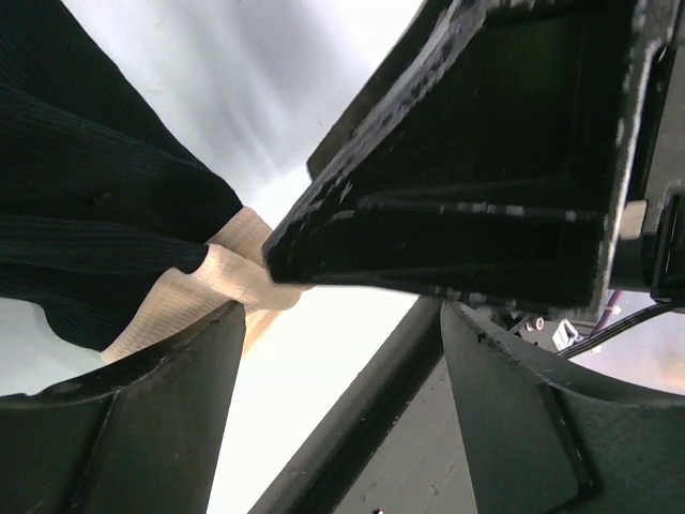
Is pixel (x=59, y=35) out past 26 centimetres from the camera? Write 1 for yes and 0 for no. 0
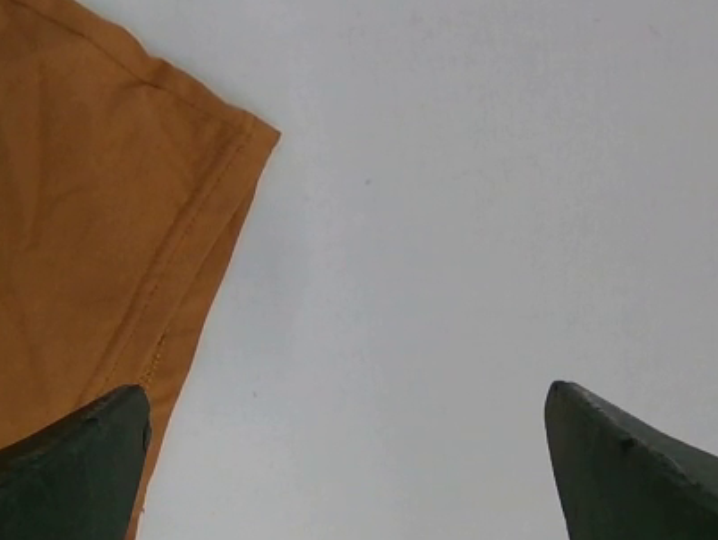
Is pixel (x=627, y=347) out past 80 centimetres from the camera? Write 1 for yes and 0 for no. 0
